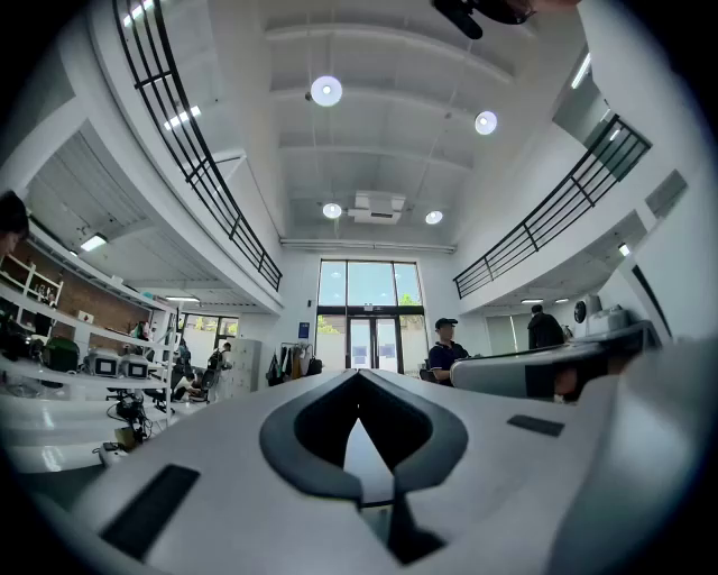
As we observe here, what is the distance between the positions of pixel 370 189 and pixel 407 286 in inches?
139.10

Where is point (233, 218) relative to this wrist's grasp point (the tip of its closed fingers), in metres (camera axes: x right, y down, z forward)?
(-2.316, -1.280, 2.491)

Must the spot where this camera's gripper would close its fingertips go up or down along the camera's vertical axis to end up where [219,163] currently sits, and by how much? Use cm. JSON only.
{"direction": "up", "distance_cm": 285.8}

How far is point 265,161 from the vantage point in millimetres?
3424

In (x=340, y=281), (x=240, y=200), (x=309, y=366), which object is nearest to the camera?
(x=240, y=200)

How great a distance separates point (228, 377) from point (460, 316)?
7.345 meters

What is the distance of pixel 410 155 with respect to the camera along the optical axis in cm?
393.1

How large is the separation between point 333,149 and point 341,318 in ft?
16.128

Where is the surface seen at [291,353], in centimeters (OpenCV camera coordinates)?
(-176.1, 181.6, 408.1)

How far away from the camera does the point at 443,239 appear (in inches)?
244.89

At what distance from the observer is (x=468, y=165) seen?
13.608 feet

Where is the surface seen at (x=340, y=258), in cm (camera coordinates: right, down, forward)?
(-62.9, -91.2, 594.8)

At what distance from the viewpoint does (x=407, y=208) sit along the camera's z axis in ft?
18.370

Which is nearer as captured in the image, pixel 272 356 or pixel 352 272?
pixel 272 356

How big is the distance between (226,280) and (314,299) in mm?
2875

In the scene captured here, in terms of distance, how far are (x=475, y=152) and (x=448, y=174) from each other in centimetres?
114.4

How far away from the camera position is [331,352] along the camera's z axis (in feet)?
15.792

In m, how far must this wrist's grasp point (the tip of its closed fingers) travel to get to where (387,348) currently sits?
5.337

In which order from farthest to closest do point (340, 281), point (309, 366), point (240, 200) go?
point (340, 281) → point (309, 366) → point (240, 200)

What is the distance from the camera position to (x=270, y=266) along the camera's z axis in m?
4.657

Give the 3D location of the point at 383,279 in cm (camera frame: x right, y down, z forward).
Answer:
(89.0, -18.7, 592.5)

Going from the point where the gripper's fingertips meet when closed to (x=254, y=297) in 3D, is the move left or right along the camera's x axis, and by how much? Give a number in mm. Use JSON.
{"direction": "left", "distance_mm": 2210}

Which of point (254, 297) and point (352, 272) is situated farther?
point (352, 272)

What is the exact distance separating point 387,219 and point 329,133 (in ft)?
9.927

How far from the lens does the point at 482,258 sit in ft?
14.149

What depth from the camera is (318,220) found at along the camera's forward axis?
5.945 meters

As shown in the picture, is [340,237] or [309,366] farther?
[340,237]
